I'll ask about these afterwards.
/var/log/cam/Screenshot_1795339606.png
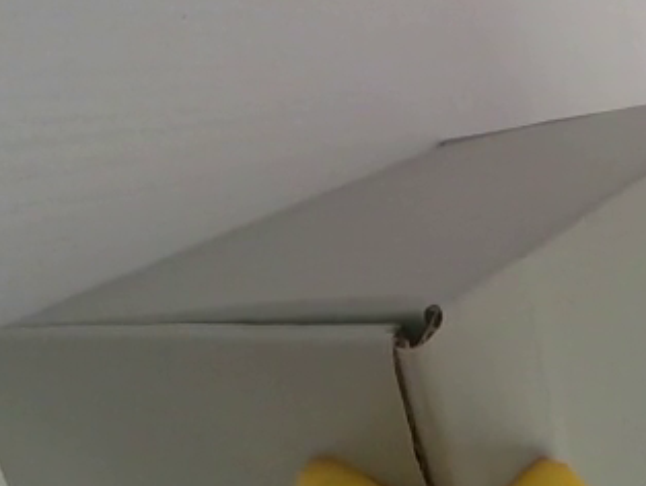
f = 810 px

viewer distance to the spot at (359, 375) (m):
0.079
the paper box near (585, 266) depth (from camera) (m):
0.097
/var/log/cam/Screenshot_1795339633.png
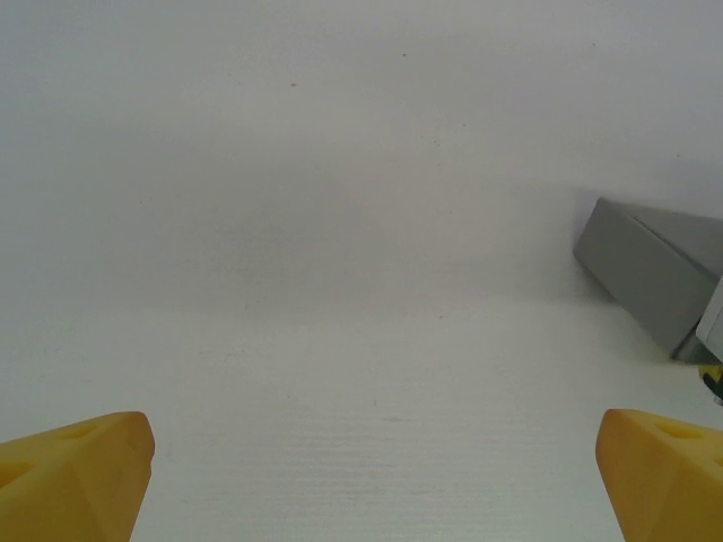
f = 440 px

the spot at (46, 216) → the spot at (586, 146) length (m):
0.350
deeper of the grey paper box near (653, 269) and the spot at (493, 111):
spot at (493, 111)
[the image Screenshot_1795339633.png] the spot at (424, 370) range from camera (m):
0.252
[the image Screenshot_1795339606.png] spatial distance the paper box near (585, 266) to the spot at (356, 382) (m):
0.035
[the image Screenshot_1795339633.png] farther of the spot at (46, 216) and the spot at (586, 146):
spot at (586, 146)
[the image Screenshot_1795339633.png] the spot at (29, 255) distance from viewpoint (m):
0.224
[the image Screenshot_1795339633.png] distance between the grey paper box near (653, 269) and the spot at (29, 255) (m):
0.320
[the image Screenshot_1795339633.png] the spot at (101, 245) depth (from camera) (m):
0.233
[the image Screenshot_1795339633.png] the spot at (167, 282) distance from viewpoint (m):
0.235
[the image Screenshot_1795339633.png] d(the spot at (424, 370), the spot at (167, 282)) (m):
0.149
